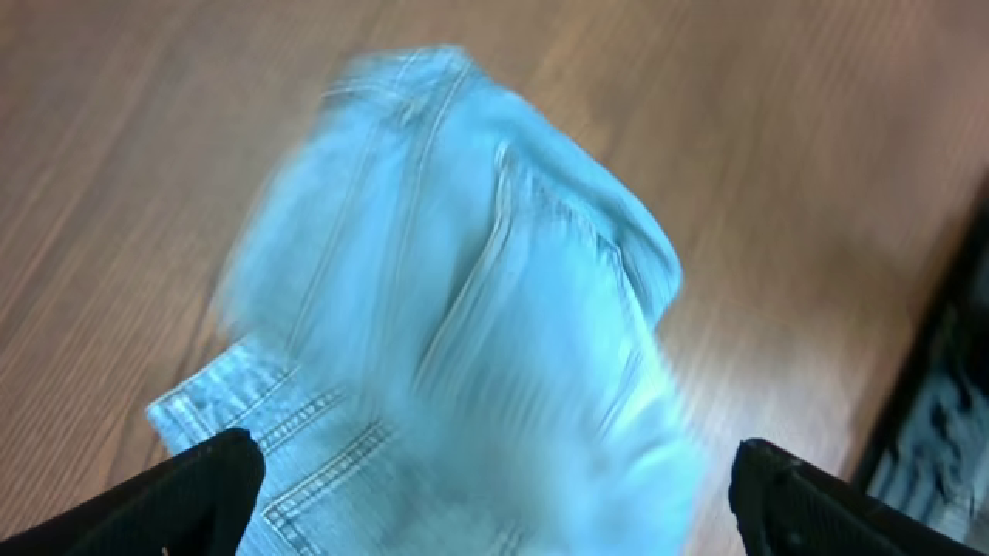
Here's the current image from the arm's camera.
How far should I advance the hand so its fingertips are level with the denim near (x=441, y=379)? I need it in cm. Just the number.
21.0
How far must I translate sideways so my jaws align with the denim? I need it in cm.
3.8 left
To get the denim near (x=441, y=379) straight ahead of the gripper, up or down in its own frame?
down
